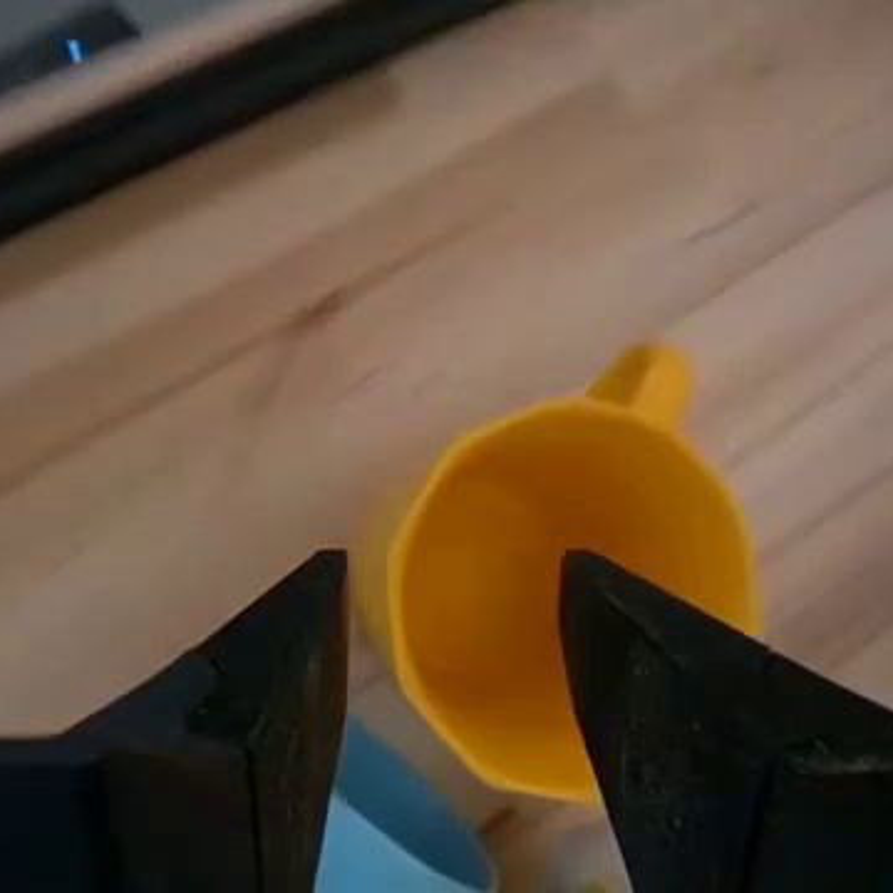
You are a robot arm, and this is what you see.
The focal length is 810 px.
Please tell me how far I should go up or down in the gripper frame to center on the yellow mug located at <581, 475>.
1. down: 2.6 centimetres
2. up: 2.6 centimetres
1
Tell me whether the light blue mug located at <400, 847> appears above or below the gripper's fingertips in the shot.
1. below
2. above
1
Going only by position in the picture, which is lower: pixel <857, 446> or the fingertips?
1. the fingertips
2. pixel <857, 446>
1
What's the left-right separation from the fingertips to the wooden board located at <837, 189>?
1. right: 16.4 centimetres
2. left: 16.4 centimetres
1
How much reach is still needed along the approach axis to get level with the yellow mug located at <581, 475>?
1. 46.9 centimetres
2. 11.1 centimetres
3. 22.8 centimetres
2
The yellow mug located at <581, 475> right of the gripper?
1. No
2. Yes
2
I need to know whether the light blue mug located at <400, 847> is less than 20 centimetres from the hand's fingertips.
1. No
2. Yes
2
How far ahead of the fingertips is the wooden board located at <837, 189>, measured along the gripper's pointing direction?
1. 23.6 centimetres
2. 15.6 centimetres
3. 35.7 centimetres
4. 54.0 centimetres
1
